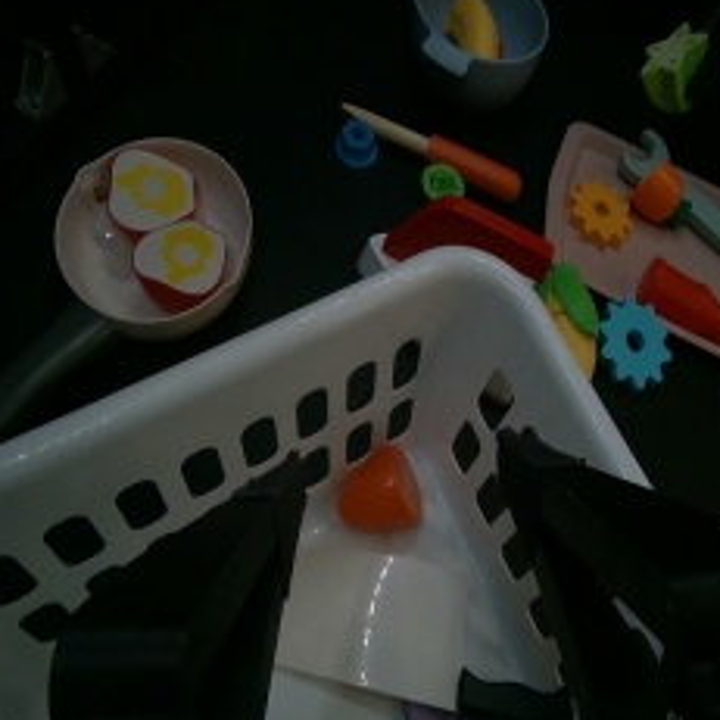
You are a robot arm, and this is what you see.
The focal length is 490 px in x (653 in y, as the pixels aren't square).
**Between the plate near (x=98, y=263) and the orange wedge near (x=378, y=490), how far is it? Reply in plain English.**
The actual distance between the orange wedge near (x=378, y=490) and the plate near (x=98, y=263) is close to 211 millimetres.

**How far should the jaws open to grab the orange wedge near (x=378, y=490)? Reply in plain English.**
Side to side, the width of the orange wedge near (x=378, y=490) is about 43 millimetres.

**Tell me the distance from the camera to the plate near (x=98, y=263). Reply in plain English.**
The camera sees the plate near (x=98, y=263) at a depth of 308 millimetres.

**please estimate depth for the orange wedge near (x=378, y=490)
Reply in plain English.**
Seen from the camera, the orange wedge near (x=378, y=490) lies at a depth of 263 millimetres.

